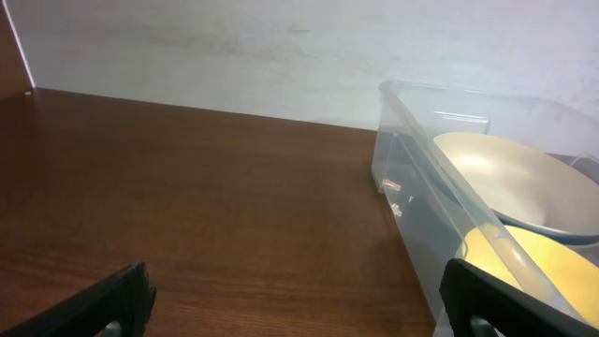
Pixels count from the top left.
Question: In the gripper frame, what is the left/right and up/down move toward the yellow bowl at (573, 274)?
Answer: Right: 226 millimeters and down: 115 millimeters

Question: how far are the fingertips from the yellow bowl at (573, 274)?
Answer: Approximately 279 millimeters

